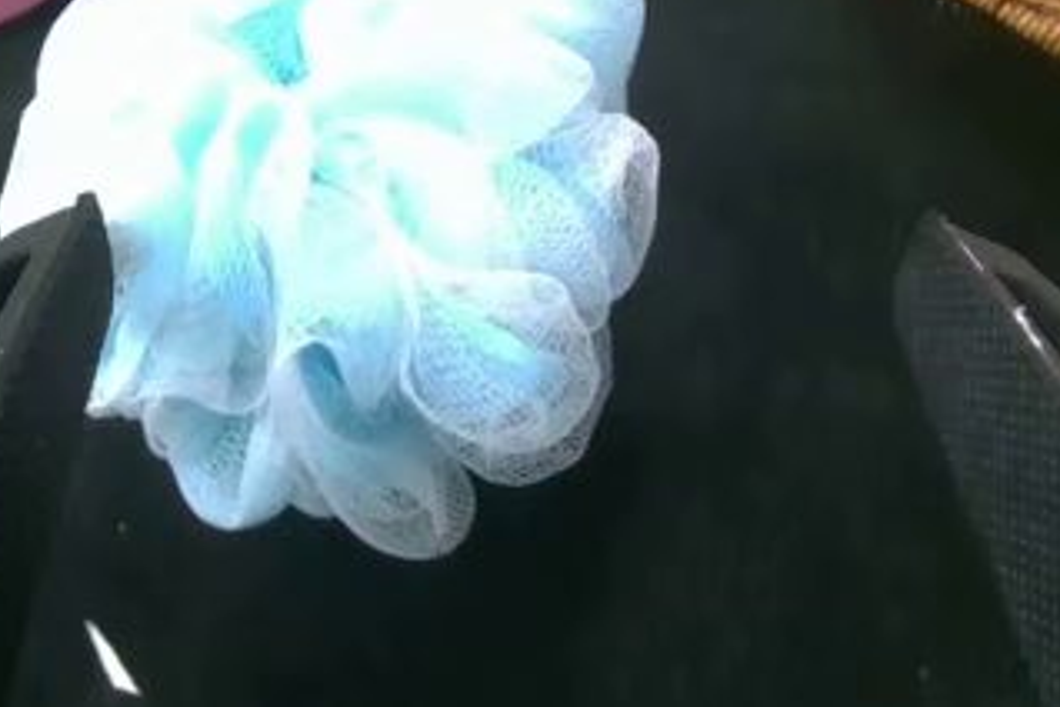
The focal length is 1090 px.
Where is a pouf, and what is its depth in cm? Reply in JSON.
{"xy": [348, 155], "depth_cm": 18.6}
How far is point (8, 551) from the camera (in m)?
0.097
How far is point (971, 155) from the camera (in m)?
0.269
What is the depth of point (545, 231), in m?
0.193
